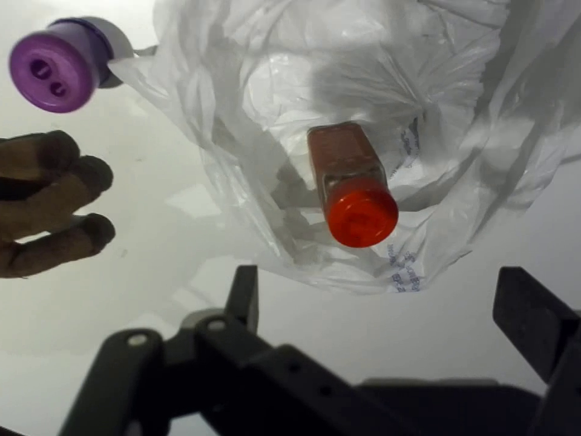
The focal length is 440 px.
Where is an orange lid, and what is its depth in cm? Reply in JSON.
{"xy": [361, 209], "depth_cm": 26.3}
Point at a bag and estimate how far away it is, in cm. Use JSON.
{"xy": [469, 83], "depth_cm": 33.0}
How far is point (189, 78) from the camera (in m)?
0.261
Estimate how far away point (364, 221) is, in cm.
26.5
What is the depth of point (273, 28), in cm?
29.4
